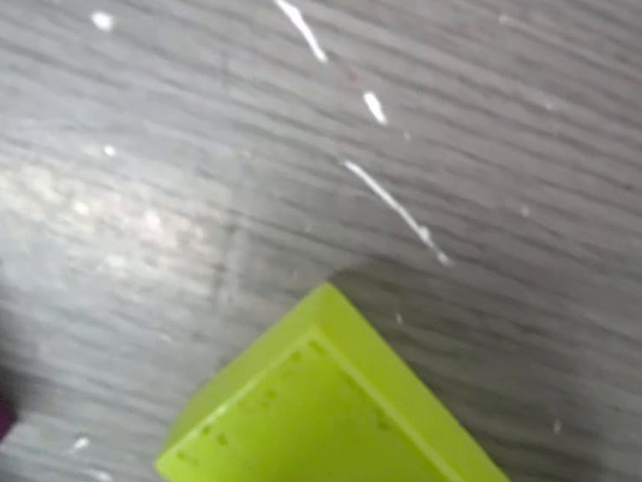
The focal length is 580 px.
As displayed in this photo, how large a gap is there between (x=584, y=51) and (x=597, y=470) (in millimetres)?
63

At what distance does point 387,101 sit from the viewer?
0.250ft

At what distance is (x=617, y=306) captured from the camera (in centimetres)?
8.0

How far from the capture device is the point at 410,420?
7.6 centimetres

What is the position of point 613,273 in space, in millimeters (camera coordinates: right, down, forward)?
(43, 5, 79)

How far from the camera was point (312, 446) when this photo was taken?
7.8cm

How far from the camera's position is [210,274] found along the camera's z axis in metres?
0.089

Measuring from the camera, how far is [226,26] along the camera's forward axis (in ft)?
0.251

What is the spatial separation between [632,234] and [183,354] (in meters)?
0.068

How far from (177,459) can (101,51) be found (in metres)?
0.050

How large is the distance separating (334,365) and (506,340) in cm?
2.9

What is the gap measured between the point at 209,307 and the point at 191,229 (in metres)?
0.011

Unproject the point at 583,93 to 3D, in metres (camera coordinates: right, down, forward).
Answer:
(0.035, -0.019, 0.071)

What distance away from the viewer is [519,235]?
7.9cm

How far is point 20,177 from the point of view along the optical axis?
8.8 cm

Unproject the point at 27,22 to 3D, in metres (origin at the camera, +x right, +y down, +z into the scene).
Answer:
(-0.036, -0.026, 0.081)

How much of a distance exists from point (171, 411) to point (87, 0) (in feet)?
0.185

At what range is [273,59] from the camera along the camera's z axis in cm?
7.7
